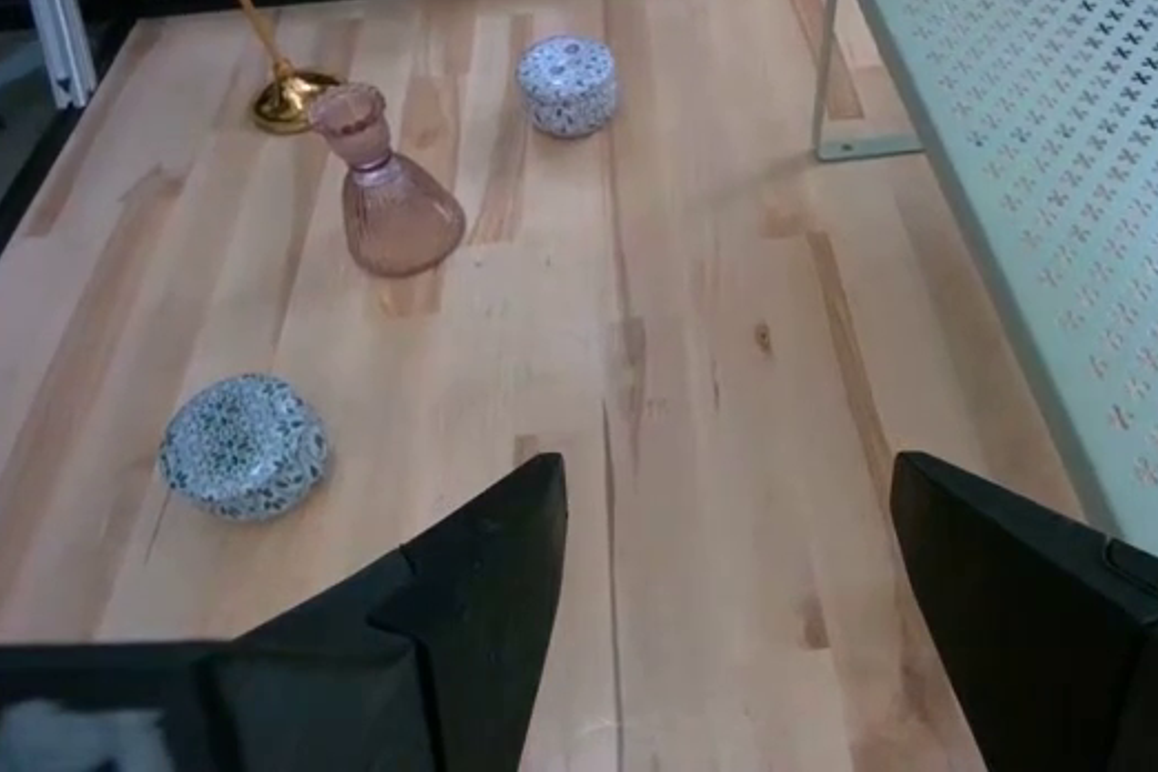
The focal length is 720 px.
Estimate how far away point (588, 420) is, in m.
0.353
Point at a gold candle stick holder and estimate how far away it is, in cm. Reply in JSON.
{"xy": [285, 92], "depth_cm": 49.3}
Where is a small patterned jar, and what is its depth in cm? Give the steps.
Location: (564, 65)
Opposite edges: (560, 36), (576, 137)
Size in pixels = √((576 - 560)² + (137 - 36)²) = 102 px
True size ≈ 6.5 cm
Distance = focal length × true size / size in pixels = 720 × 6.5 / 102 = 45.9 cm
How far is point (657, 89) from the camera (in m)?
0.491
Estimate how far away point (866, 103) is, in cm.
47.2
